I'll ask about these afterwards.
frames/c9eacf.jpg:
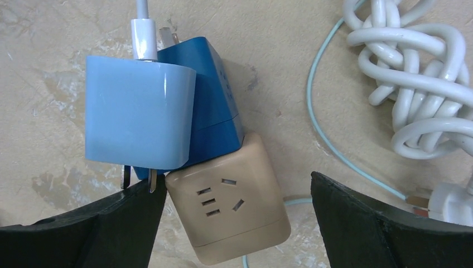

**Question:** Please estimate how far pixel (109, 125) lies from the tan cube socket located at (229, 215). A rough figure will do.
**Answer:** 7 centimeters

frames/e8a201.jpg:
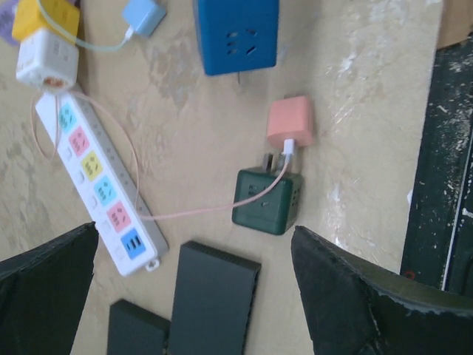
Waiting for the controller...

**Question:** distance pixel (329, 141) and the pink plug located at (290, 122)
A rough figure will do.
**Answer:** 5 centimeters

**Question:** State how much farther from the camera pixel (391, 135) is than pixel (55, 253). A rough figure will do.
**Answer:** 22 centimeters

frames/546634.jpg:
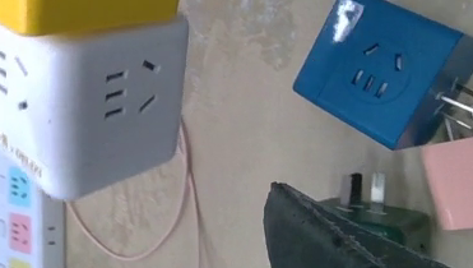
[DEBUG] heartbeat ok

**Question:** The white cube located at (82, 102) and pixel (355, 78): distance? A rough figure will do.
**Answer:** 16 centimeters

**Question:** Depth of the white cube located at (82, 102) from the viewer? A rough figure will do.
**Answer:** 16 centimeters

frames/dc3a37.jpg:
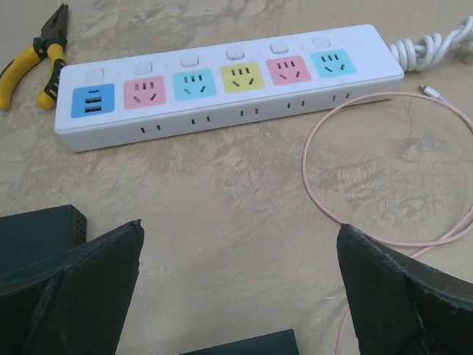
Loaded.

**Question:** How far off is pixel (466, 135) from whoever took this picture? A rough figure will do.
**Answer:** 27 centimeters

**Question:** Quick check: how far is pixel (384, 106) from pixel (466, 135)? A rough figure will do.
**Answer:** 8 centimeters

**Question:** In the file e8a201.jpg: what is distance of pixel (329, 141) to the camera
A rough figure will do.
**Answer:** 34 centimeters

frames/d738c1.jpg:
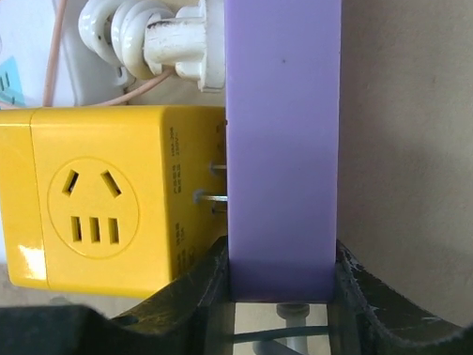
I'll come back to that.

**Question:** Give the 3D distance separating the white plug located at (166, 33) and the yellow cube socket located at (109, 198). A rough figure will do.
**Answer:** 6 centimeters

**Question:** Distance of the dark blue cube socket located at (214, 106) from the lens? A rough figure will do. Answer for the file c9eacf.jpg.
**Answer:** 12 centimeters

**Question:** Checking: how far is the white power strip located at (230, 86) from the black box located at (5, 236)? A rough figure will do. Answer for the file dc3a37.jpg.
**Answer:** 20 centimeters

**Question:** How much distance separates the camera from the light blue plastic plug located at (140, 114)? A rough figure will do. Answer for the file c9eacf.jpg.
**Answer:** 9 centimeters

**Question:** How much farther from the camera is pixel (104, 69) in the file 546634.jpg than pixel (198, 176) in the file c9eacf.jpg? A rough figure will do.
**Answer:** 4 centimeters

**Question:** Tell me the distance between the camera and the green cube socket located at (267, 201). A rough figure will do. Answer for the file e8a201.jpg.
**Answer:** 31 centimeters

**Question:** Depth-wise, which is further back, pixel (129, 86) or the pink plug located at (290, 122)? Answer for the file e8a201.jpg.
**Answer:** pixel (129, 86)

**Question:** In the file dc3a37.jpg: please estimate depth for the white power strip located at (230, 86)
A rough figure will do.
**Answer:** 27 centimeters

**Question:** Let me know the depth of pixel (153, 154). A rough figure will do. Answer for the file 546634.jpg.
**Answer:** 19 centimeters

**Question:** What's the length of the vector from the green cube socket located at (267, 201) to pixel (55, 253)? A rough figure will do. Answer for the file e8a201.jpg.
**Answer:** 23 centimeters

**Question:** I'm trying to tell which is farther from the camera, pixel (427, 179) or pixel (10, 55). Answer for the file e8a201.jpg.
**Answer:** pixel (10, 55)

